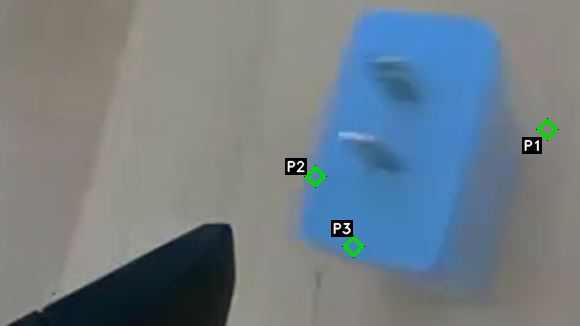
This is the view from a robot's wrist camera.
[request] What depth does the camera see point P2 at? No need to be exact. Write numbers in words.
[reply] Thirteen centimetres.
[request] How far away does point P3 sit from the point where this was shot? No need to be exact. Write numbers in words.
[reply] Twelve centimetres.
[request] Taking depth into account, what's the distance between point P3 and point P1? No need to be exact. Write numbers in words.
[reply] Seven centimetres.
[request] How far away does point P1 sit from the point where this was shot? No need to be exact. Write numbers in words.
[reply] Seventeen centimetres.
